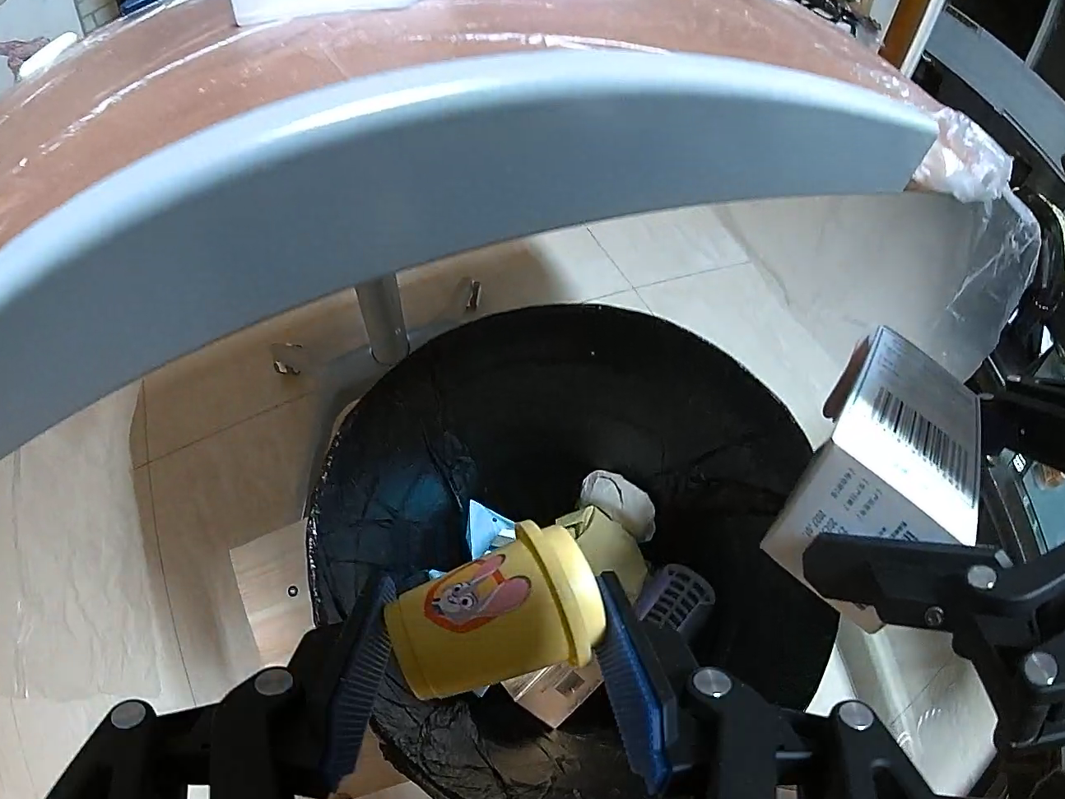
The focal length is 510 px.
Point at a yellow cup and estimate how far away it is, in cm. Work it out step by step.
Position in the image: (524, 607)
Endpoints: (388, 631), (596, 583)
Size in pixels = √((596 - 388)² + (631 - 583)²) = 213 px
Real size ≈ 4.4 cm
Distance = focal length × real size / size in pixels = 510 × 4.4 / 213 = 10.5 cm
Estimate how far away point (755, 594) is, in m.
0.242
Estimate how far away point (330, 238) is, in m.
0.077
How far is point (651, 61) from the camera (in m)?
0.068
